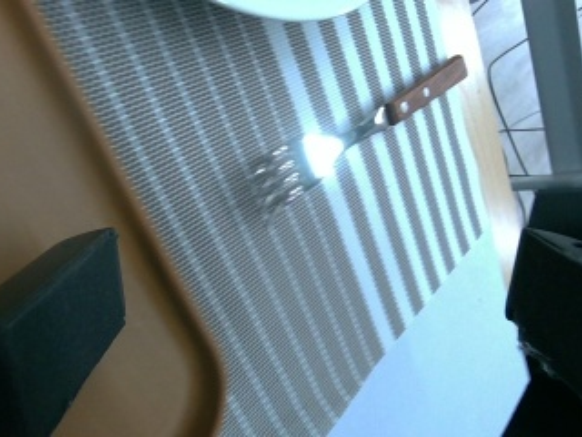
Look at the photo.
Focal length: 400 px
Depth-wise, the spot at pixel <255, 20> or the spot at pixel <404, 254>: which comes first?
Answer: the spot at pixel <255, 20>
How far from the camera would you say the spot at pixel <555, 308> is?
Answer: about 8.2 cm
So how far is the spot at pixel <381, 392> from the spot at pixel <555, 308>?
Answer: about 16.6 cm
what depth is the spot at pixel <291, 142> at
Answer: about 17.8 cm
